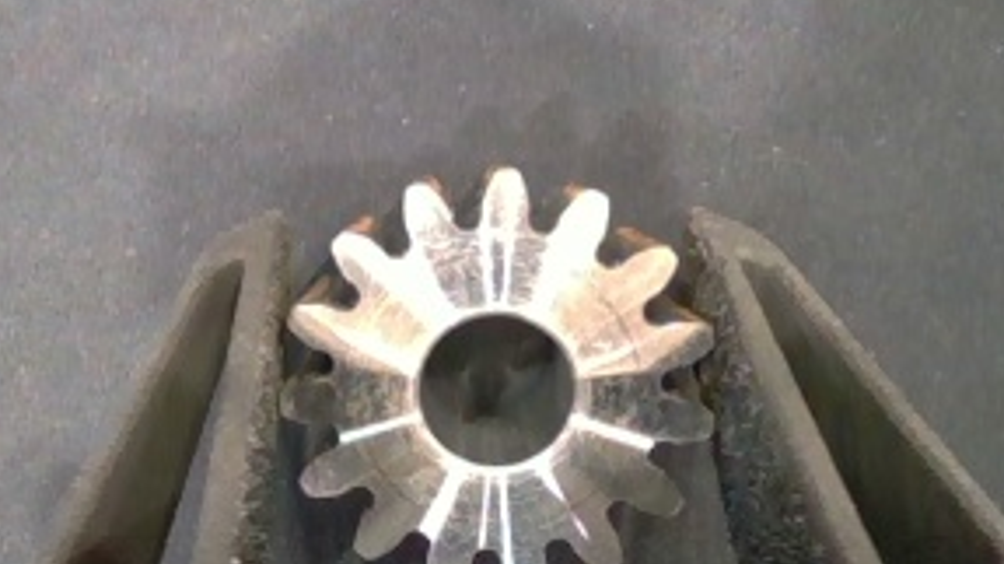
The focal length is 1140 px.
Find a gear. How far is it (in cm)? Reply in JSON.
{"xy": [495, 404], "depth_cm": 12.4}
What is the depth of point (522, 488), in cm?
11.0
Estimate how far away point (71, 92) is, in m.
0.131
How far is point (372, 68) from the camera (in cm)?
12.8
